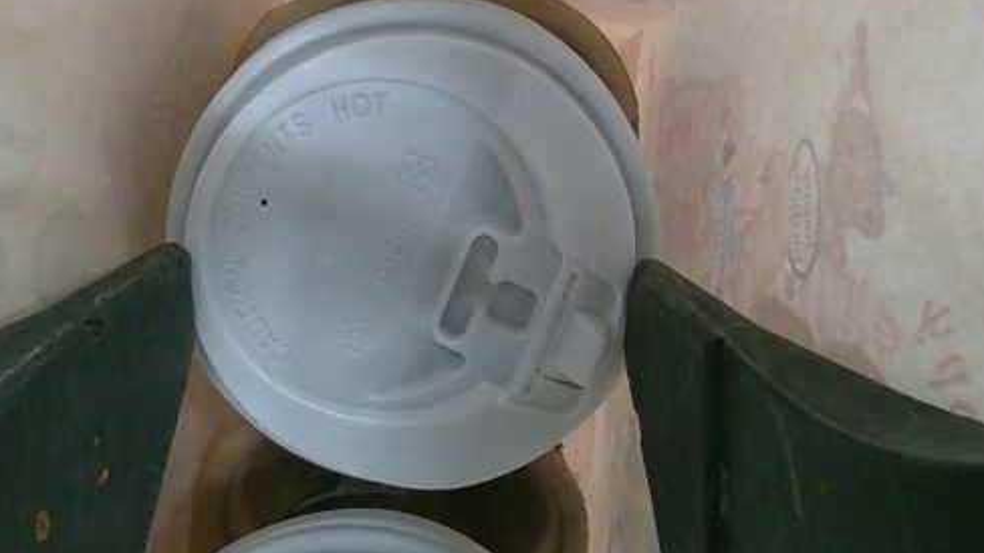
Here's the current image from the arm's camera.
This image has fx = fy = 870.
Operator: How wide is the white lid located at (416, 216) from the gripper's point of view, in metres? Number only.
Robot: 0.078
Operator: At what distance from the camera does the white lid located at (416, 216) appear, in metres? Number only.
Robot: 0.146
